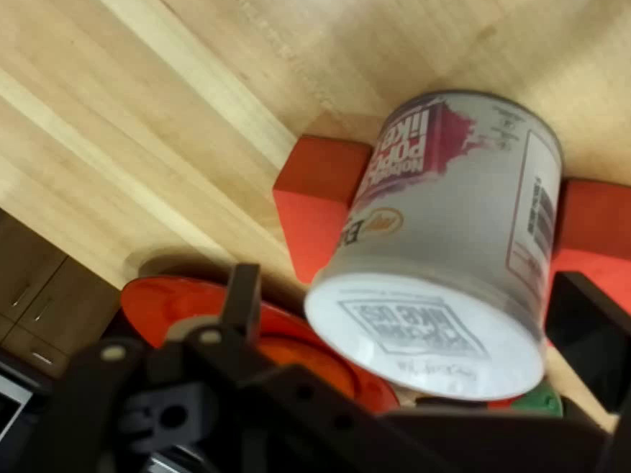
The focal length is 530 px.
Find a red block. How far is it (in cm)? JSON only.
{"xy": [319, 177], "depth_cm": 24.2}
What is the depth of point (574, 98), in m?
0.19
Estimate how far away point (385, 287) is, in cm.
16.4
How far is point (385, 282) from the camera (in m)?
0.16
